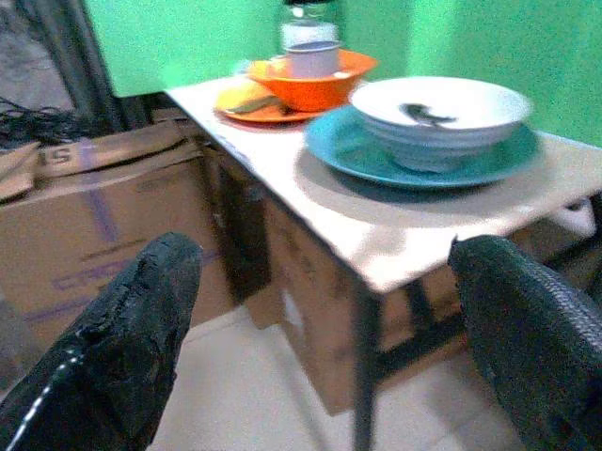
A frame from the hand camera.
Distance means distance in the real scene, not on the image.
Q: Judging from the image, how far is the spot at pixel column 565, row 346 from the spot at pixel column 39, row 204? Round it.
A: 34 in.
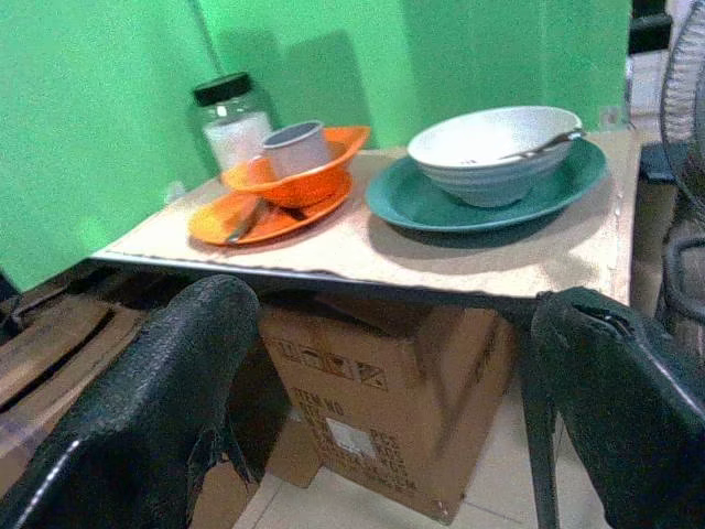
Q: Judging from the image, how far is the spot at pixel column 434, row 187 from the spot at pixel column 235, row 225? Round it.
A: 10 in.
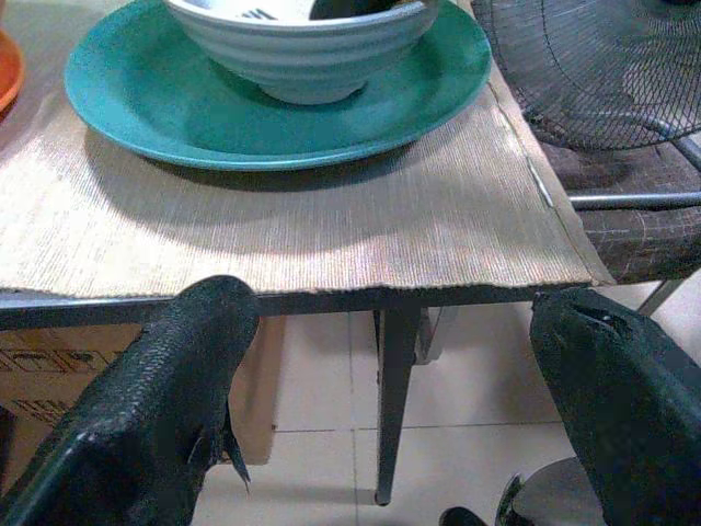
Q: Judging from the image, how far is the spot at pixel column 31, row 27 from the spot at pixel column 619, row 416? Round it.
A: 16 in.
